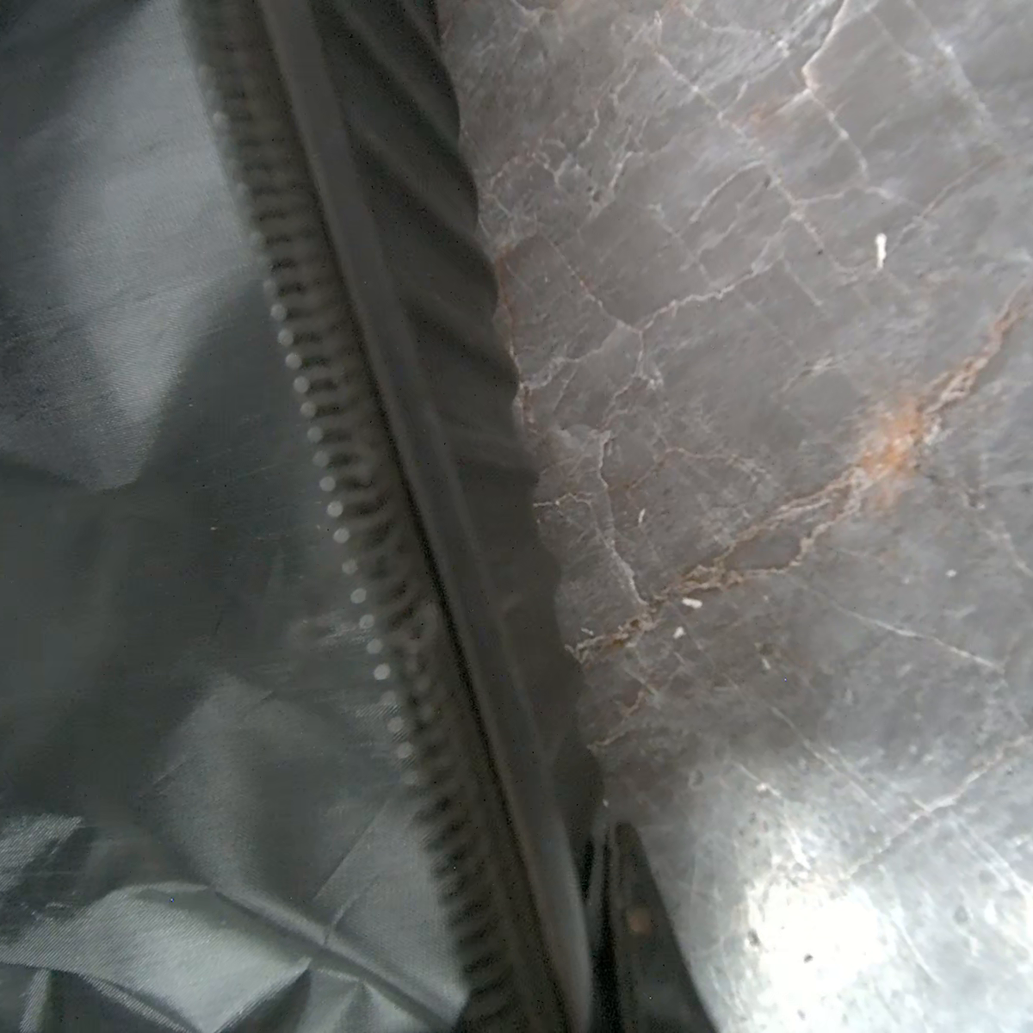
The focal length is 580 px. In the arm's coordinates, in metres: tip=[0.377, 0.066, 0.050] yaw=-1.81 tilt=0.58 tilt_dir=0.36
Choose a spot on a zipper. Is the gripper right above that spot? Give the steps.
Zipper: at (505, 912)
Spot straight below the gripper: (664, 752)
Gap right in the picture ≈ 0.002 m
Gap up in the picture ≈ 0.011 m, after correcting for the viewing angle (in raw pixels, the point is below the landing spot)
Picture right, in the arm's axes = (cos(yaw), sin(yaw)) = (cos(-1.81), sin(-1.81)) = (-0.237, -0.972)
Picture up, in the arm's axes = (-sin(yaw), cos(yaw)) = (0.972, -0.237)
Move = gap right × picture right + gap up × picture up = 0.002 × (-0.237, -0.972) + 0.011 × (0.972, -0.237) = (0.010, -0.005) m
Goal = tip + move = (0.377, 0.066) + (0.010, -0.005) = (0.387, 0.061) m
Distance to move = √(0.010² + (-0.005)²) = 0.011 m
Lined up (within 0.02 m)? 0.011 < 0.02, so yes
